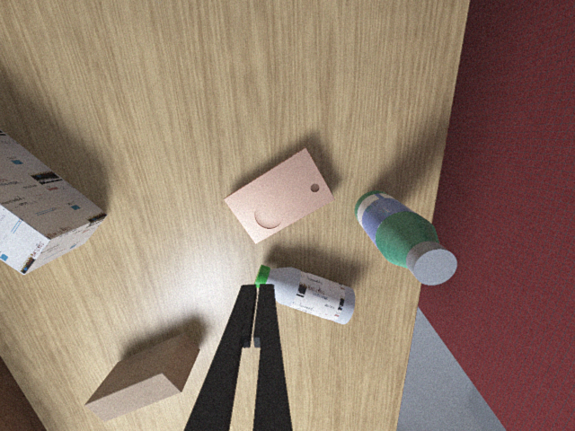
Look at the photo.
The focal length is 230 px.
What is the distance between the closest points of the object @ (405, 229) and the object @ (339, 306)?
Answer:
approximately 8 centimeters
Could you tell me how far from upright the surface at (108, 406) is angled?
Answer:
approximately 90 deg
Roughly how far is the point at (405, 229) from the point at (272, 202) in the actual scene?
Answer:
approximately 15 centimeters
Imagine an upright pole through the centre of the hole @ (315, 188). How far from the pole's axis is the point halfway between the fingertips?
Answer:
approximately 4 centimeters
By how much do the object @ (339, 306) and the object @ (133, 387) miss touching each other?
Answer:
approximately 17 centimeters
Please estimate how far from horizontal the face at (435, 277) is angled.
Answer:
approximately 0 deg
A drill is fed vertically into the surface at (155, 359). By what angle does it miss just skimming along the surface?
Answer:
approximately 0 deg
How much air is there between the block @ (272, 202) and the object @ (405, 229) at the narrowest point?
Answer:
approximately 3 centimeters
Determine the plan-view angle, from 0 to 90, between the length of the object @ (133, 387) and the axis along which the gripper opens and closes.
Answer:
approximately 28 deg
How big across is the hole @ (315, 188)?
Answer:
approximately 1 centimeter
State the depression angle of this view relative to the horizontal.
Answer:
approximately 70 deg
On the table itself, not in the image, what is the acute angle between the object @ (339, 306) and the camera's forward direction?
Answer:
approximately 74 deg
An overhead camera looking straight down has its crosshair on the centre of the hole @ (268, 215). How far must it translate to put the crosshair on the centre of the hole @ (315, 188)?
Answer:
approximately 7 centimeters
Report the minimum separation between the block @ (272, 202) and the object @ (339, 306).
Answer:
approximately 3 centimeters
